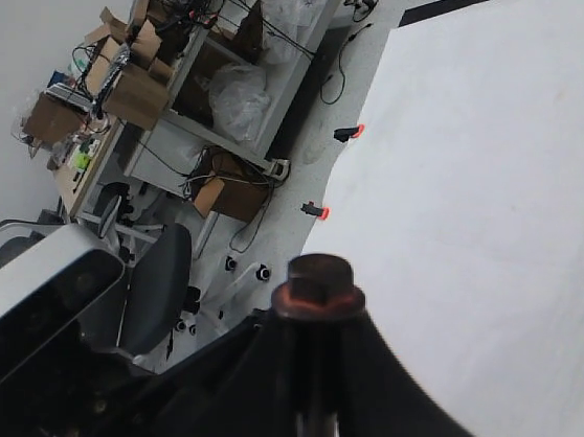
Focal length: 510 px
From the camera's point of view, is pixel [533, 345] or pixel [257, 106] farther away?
Probably pixel [257, 106].

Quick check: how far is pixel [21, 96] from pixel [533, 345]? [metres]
3.33 meters

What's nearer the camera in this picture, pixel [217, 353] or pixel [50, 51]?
I'd say pixel [217, 353].

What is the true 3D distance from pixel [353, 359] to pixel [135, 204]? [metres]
About 3.50 meters.

